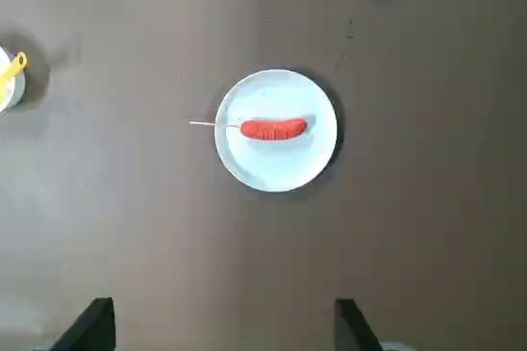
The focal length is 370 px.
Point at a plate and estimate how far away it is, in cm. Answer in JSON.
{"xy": [272, 93], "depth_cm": 56.4}
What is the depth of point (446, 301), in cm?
61.5
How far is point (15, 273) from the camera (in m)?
0.644
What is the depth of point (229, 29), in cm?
55.3
